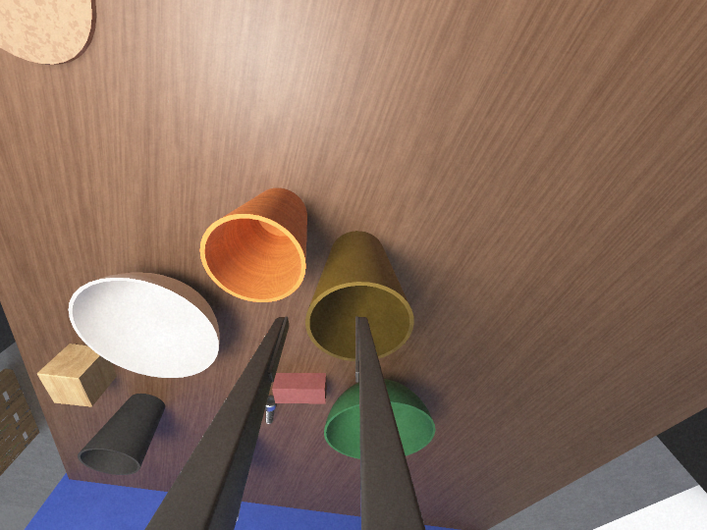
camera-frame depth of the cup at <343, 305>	260 mm
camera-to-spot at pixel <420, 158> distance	237 mm
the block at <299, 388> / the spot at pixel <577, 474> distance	604 mm
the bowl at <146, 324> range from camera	325 mm
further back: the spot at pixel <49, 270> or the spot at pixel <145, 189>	the spot at pixel <49, 270>
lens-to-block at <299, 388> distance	366 mm
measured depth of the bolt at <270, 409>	400 mm
